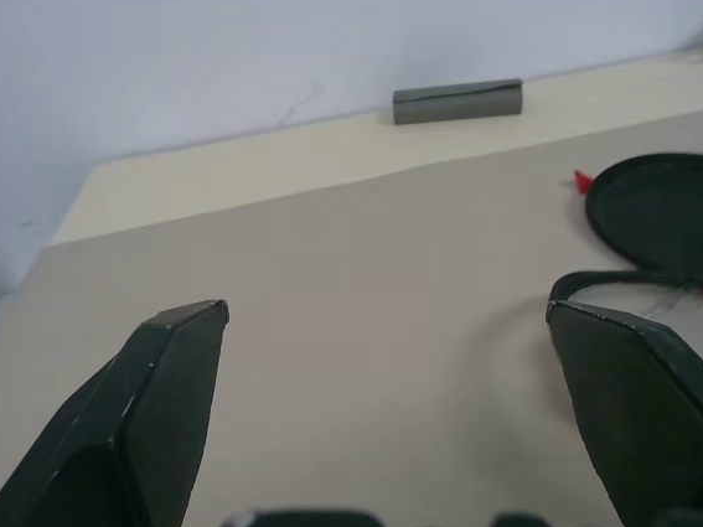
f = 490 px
**Question:** quick q: the spot at [296, 96] farther from cam than the spot at [592, 293]?
A: No B: Yes
**Answer:** B

**Question:** Give the depth of the spot at [646, 520] relative to the camera.
A: 7 cm B: 11 cm
**Answer:** A

**Question:** which one closer to camera, the spot at [596, 225] or the spot at [618, 403]?
A: the spot at [618, 403] B: the spot at [596, 225]
**Answer:** A

**Question:** What depth does the camera see the spot at [138, 501] at?
A: 9 cm B: 18 cm C: 13 cm D: 6 cm
**Answer:** D

**Question:** Kindly provide the distance between the spot at [618, 403] and the spot at [138, 501].
A: 15 cm B: 7 cm C: 4 cm
**Answer:** B

